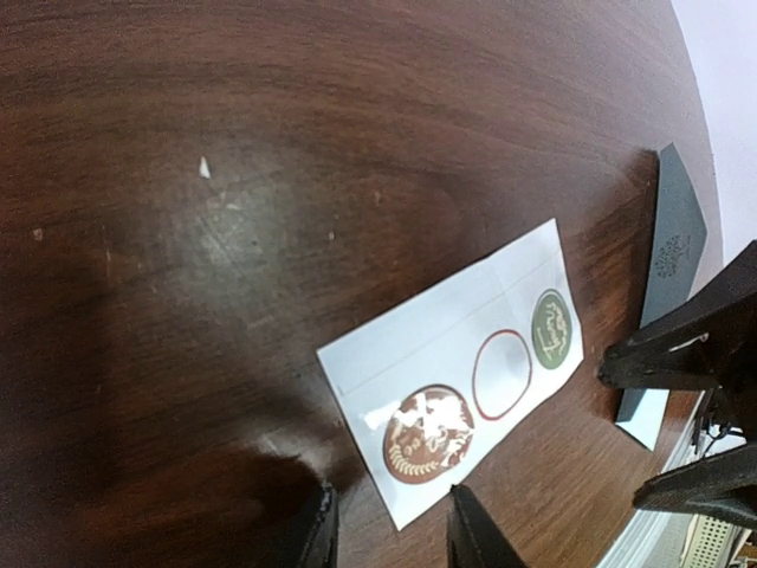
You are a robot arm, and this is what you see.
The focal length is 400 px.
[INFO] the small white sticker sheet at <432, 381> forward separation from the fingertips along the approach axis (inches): 1.3
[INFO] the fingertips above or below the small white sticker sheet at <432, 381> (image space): below
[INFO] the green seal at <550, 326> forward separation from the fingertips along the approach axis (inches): 2.9
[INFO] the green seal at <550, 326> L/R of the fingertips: right
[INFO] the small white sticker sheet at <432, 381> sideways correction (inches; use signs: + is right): 0.5
